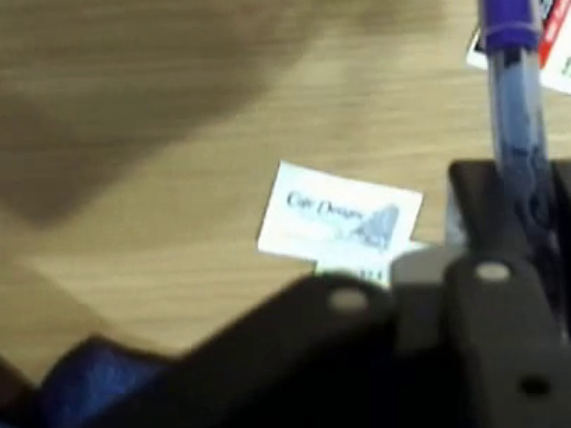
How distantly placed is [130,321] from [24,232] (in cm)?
5.8

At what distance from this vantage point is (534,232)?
15.6cm

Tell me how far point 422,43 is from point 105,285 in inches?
6.59

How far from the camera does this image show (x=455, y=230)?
0.152m

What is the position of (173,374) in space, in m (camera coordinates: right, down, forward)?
(-0.011, 0.016, 0.109)

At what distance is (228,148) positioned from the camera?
39.0cm

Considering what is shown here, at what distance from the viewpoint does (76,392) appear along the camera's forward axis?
0.438m

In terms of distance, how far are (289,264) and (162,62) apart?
9.9cm

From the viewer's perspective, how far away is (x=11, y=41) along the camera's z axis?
373mm

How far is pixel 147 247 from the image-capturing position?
41.8 cm

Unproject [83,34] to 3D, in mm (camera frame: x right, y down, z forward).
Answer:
(-73, -65, 369)

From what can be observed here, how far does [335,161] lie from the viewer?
1.277 ft

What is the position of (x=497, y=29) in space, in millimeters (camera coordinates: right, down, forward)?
(36, -31, 170)

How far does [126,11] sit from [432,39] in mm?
109

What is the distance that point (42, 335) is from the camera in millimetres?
447

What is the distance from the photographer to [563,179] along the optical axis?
15.7 cm
